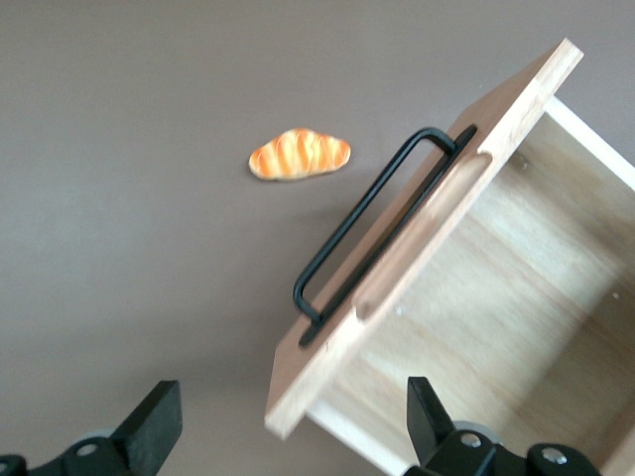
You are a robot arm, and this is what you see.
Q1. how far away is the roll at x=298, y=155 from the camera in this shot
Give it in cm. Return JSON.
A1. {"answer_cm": 49.6}

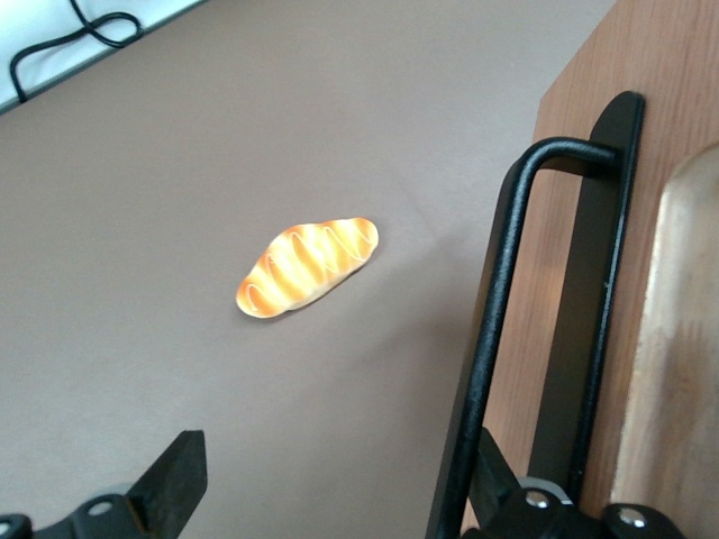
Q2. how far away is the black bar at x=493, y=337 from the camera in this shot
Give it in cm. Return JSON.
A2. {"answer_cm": 12.6}

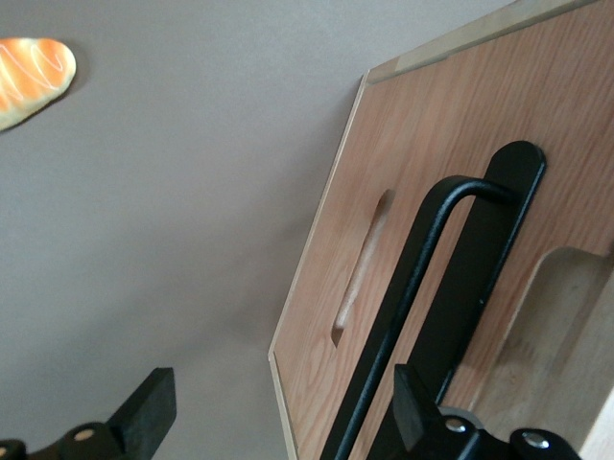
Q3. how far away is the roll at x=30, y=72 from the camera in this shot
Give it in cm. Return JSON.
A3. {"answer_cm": 29.5}

